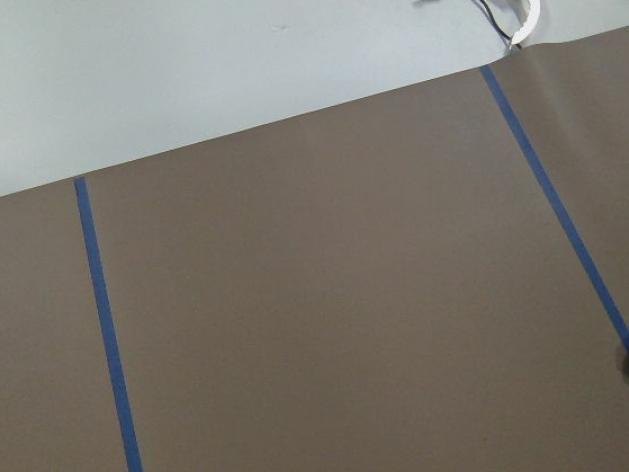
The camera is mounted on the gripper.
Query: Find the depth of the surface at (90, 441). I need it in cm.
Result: Around 39.6 cm.
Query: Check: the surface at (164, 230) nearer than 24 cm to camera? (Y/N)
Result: N.
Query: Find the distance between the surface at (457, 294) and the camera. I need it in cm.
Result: Around 44.0 cm.
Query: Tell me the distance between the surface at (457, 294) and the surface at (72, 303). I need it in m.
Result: Around 0.322 m.
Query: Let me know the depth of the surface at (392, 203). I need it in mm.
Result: Around 470 mm.
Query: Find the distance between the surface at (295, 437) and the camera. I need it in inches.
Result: Around 15.7 in.
